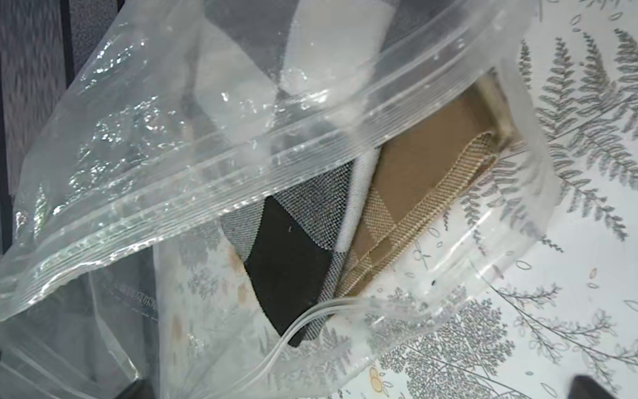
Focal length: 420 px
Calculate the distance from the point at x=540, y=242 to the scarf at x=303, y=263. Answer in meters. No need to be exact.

Around 0.16 meters.

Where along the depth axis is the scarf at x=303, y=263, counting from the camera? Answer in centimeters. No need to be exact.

Roughly 30 centimeters from the viewpoint.

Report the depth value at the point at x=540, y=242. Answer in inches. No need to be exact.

Roughly 8 inches from the viewpoint.

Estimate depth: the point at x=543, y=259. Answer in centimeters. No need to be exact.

Estimated at 20 centimeters.

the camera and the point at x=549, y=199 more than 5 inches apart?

yes

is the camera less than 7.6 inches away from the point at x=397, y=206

no

